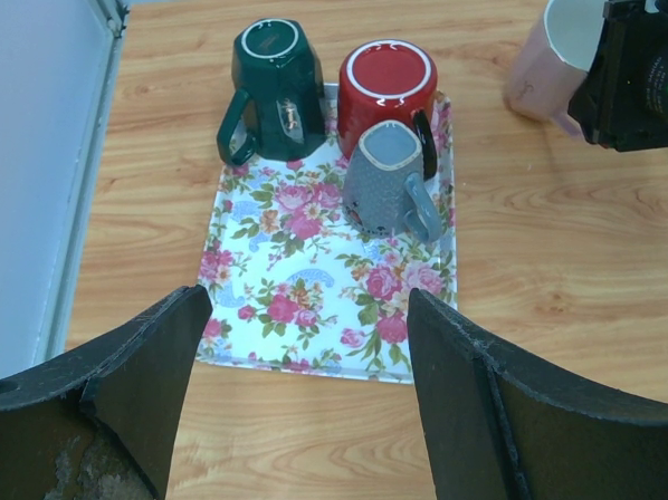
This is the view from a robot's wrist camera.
Would a sideways shift to the camera's right take the gripper toward or away from the grey mug located at 390,209?
toward
To slide the dark green mug located at 272,127 away from the red mug located at 387,88, which way do I push it, left or right, from the camera's view?
left
Seen from the camera, which direction should I sweep my arm to get from the dark green mug located at 272,127 over to the grey mug located at 390,209: left or right?
right
Would a line sliding down from the top of the photo reach the dark green mug located at 272,127 before the grey mug located at 390,209?
yes
